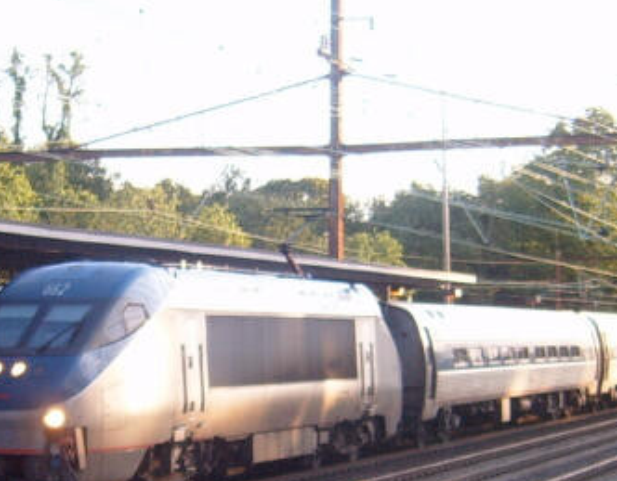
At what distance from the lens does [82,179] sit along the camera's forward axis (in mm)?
68660

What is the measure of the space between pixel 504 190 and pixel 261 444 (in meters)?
55.2

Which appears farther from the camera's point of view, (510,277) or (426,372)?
(510,277)

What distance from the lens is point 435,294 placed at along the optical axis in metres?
52.2

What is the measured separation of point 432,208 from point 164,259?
57.4 metres

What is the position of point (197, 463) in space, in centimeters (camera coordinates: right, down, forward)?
(-144, 291, 1648)

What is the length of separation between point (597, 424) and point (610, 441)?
4809 mm

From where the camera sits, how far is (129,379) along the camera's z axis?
14320 millimetres

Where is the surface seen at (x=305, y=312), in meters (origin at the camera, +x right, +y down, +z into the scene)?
(-0.04, 1.06, 18.68)

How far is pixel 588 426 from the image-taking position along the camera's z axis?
1188 inches

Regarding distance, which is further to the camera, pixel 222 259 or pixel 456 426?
pixel 456 426

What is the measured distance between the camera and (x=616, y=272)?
67232 millimetres

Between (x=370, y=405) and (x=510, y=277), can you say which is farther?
(x=510, y=277)

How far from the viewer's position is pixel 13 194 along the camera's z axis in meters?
48.3

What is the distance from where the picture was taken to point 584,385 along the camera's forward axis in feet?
111

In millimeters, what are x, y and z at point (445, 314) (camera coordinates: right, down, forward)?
(2703, 1482, 25451)

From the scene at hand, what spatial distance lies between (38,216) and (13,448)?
1634 inches

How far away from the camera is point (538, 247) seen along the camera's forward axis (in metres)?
68.2

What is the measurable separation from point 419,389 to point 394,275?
9.38 ft

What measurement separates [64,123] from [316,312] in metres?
38.3

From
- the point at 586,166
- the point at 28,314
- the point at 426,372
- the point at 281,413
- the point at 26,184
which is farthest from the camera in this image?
the point at 586,166

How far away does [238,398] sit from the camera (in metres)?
16.7

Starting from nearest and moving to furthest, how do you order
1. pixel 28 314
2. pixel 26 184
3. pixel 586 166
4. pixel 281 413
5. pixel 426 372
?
pixel 28 314 < pixel 281 413 < pixel 426 372 < pixel 26 184 < pixel 586 166
